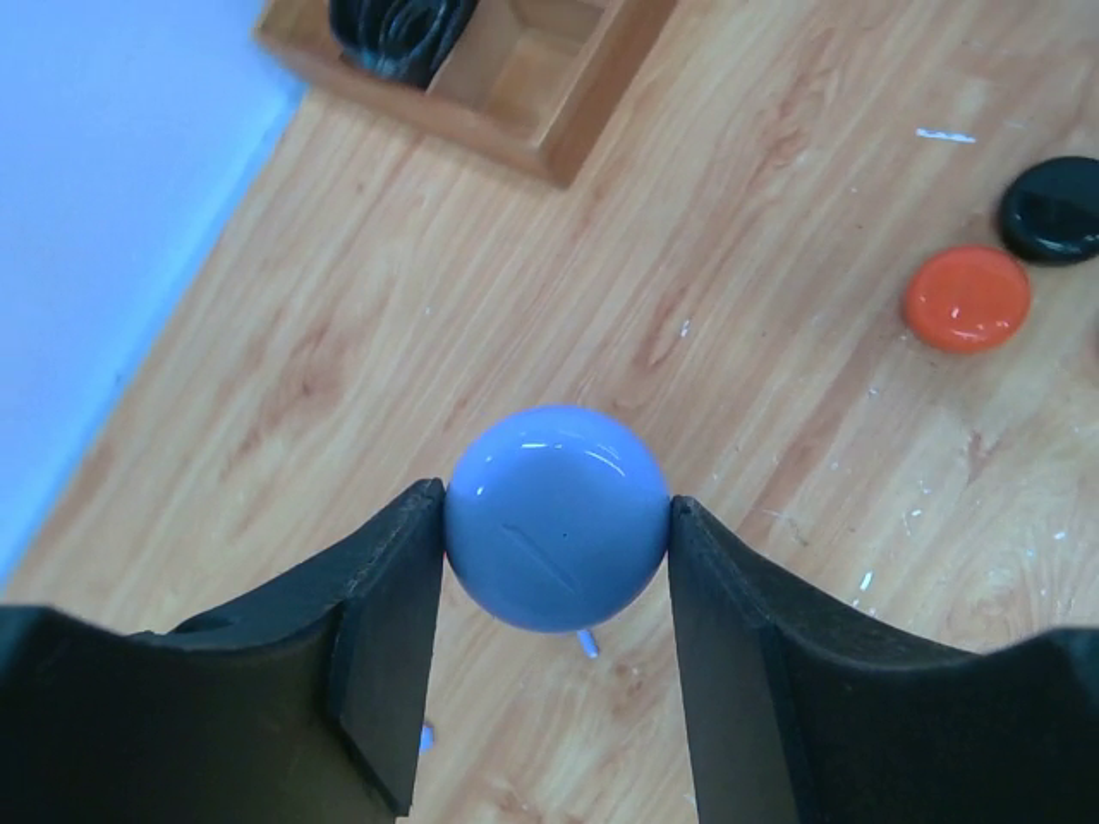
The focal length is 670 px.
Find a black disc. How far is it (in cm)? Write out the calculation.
Pixel: (1051, 206)
Edge pixels: (1049, 162), (1049, 263)
Size in the image = 263 - 162 = 101 px
True size ≈ 4.5 cm
Depth = focal length * true size / size in the image = 670 * 4.5 / 101 = 29.9 cm
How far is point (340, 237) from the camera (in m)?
0.46
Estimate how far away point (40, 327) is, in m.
0.47
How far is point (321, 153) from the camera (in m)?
0.48
